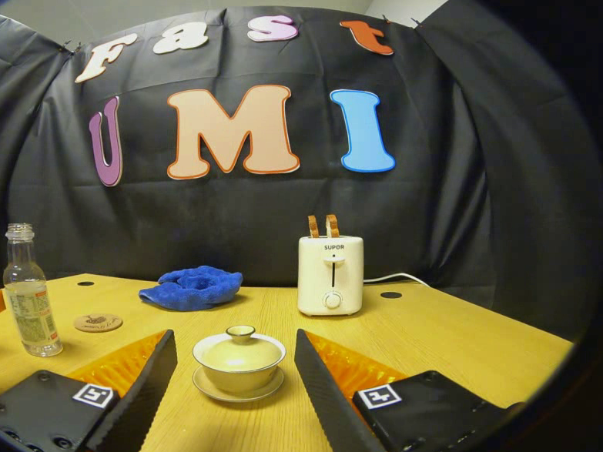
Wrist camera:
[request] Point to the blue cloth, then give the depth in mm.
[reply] (192, 289), 482 mm
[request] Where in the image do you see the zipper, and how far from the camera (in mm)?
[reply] Not in the image.
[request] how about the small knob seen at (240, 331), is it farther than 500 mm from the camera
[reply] No.
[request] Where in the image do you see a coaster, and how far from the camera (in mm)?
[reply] (98, 322), 290 mm
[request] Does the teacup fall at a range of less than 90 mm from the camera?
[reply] No.
